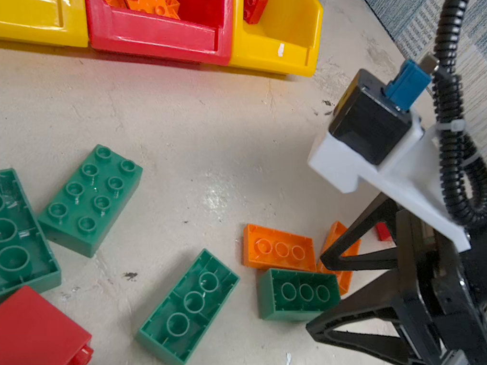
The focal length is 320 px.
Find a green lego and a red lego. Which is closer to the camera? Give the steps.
Green lego: at (178, 322), depth ≈ 19.6 cm
Red lego: at (25, 342), depth ≈ 14.4 cm
Depths: 14.4 < 19.6
Answer: red lego
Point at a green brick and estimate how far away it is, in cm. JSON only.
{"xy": [6, 248], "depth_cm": 16.2}
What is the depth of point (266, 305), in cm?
23.7
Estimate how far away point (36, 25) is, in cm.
21.5
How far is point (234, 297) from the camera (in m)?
0.241
